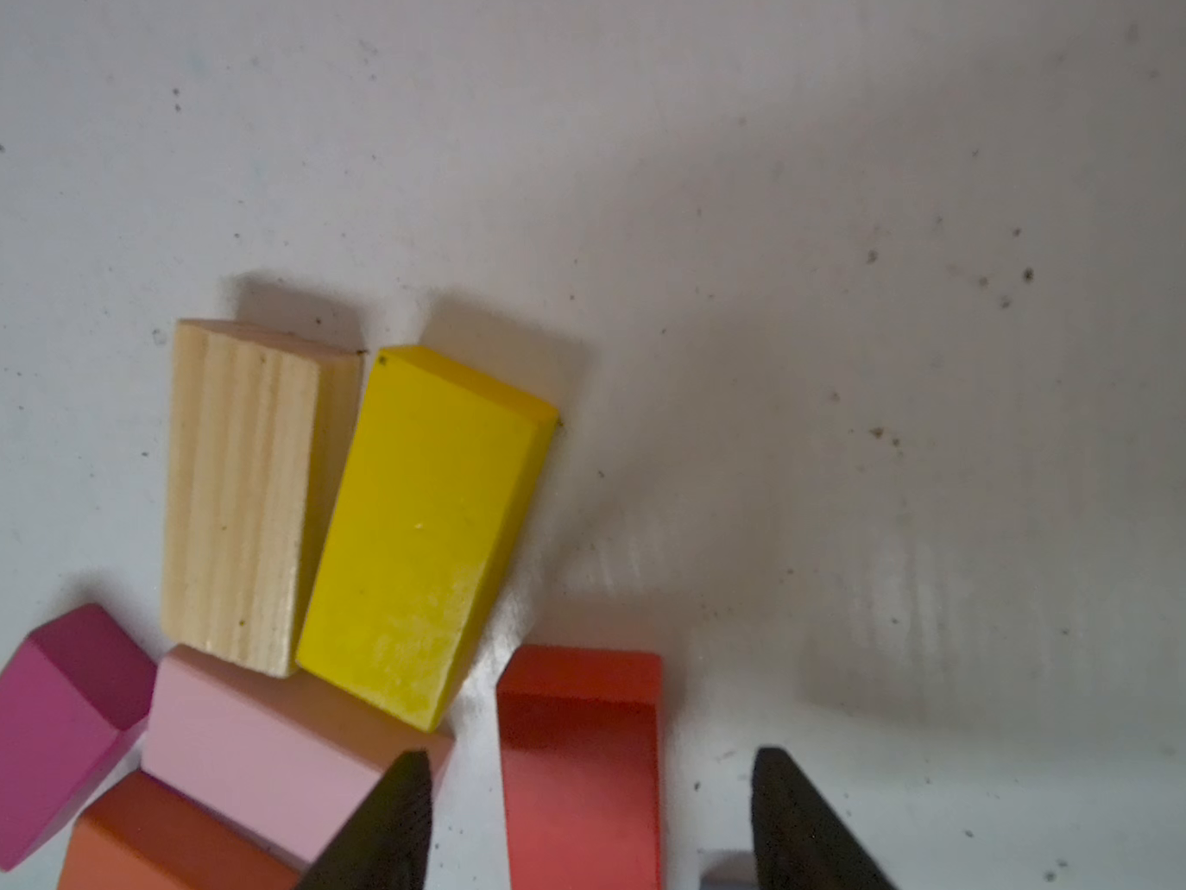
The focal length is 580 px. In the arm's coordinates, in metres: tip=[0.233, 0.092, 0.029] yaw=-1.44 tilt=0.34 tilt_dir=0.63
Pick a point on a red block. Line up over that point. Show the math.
Red block: at (580, 810)
Where the gripper would land: (595, 743)
Offset right in the image ~ -0.003 m
Offset up in the image ~ -0.015 m
Image right, in the arm's axes = (cos(yaw), sin(yaw)) = (cos(-1.44), sin(-1.44)) = (0.130, -0.991)
Image up, in the arm's axes = (-sin(yaw), cos(yaw)) = (0.991, 0.130)
Move = offset right * image right + offset up * image up = -0.003 * (0.130, -0.991) + (-0.015) * (0.991, 0.130) = (-0.015, 0.001) m
New position = tip + move = (0.233, 0.092) + (-0.015, 0.001) = (0.218, 0.093) m
Distance to move = sqrt((-0.015)**2 + 0.001**2) = 0.015 m
Lined up already (within 0.02 m)? 0.015 < 0.02, so yes
